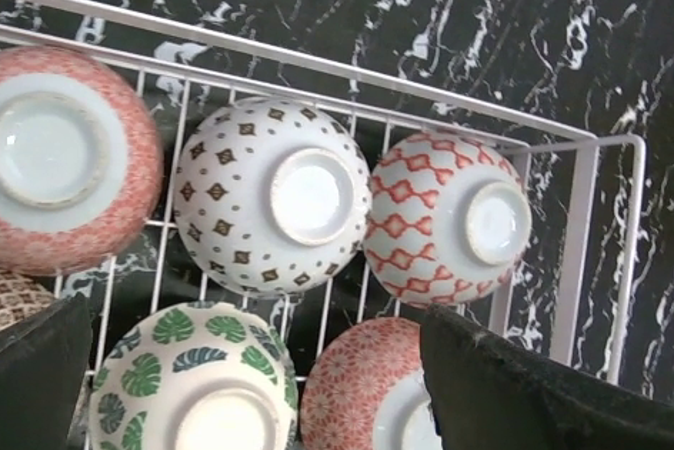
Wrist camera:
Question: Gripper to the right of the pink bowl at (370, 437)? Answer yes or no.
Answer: No

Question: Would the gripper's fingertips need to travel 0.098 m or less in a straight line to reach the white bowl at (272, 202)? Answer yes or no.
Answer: No

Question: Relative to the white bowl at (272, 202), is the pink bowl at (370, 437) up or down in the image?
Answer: Down

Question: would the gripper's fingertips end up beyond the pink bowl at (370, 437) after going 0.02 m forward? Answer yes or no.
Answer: No

